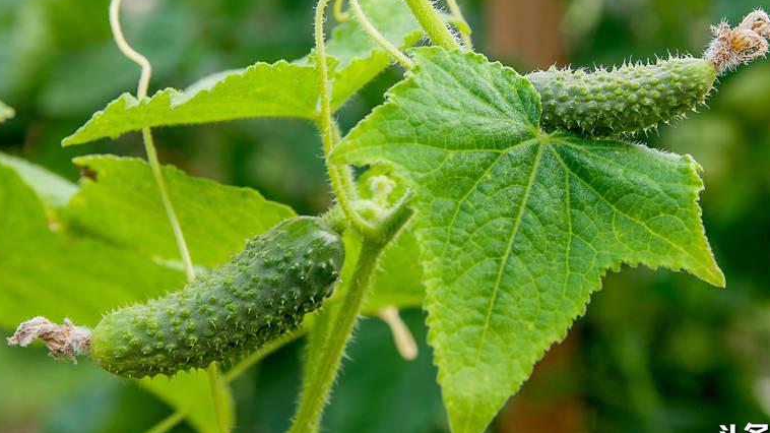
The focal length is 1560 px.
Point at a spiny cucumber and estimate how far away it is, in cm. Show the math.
Location: (212, 307)
Edges: (10, 342), (343, 257)
Span in the image = sqrt((343 - 10)^2 + (342 - 257)^2) = 344 px
Physical span ≈ 6.5 cm
Depth = focal length * physical span / span in the image = 1560 * 6.5 / 344 = 29.5 cm
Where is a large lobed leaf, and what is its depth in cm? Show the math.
Location: (266, 80)
Edges: (64, 142), (420, 29)
Span in the image = sqrt((420 - 64)^2 + (142 - 29)^2) = 374 px
Physical span ≈ 7.7 cm
Depth = focal length * physical span / span in the image = 1560 * 7.7 / 374 = 32.1 cm
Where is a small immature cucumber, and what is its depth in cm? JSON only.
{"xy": [647, 84], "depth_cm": 29.1}
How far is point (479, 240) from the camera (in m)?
0.28
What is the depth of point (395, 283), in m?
0.37
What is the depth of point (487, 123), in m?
0.30
